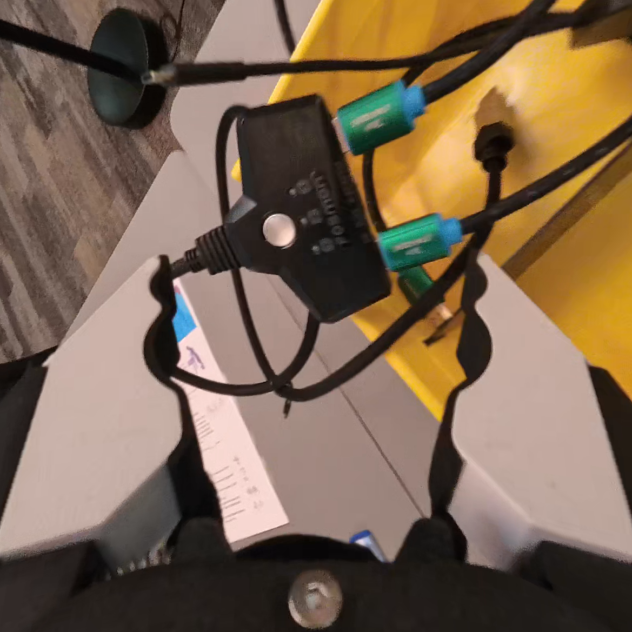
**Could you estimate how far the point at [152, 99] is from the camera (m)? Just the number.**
1.432

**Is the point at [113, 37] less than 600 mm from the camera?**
no

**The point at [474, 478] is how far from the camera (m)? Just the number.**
0.068

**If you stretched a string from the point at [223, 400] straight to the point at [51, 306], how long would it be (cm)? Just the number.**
203.5

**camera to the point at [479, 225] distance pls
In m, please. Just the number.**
0.167

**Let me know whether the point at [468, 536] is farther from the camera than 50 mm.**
yes

